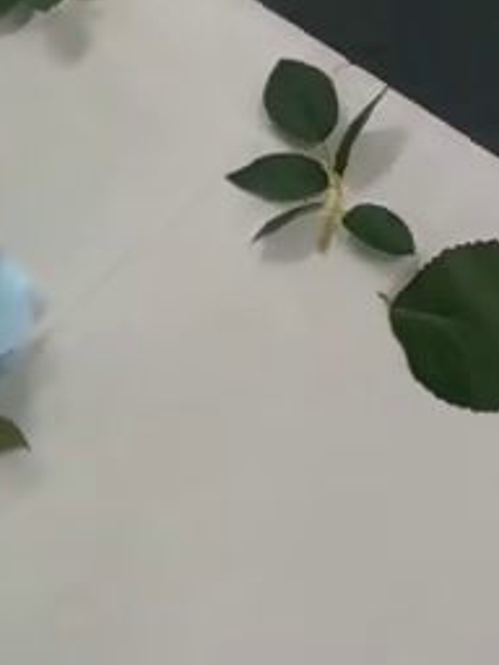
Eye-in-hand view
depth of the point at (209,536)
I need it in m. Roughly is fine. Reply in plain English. In this image, the depth of the point at (209,536) is roughly 0.51 m.
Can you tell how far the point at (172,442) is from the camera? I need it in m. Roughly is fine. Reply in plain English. Relative to the camera, the point at (172,442) sits at a depth of 0.53 m.
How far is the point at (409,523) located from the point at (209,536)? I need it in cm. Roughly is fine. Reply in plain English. A string stretched from the point at (409,523) to the point at (209,536) would measure 10 cm.
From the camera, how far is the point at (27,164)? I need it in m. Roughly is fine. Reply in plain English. The point at (27,164) appears at a camera distance of 0.61 m.
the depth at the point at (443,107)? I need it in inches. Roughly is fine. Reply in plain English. In this image, the depth of the point at (443,107) is roughly 61 in.
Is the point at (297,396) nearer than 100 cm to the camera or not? yep
